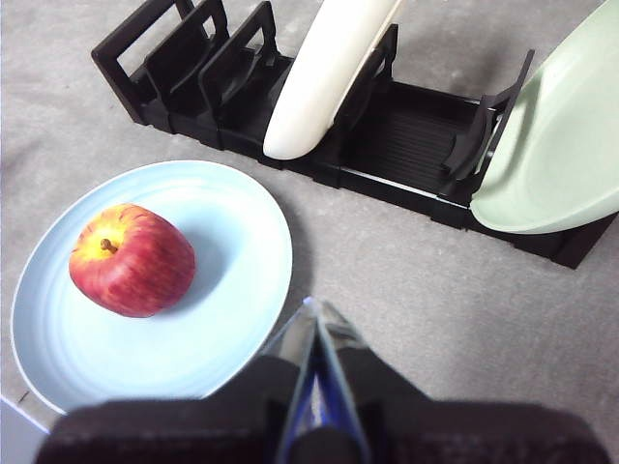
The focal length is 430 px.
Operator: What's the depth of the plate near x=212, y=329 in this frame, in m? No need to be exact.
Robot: 0.30 m
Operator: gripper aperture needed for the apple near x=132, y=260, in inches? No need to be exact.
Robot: 3 in
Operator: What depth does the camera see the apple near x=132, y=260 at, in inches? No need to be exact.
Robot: 10 in
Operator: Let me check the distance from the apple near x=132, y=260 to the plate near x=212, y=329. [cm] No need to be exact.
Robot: 7 cm
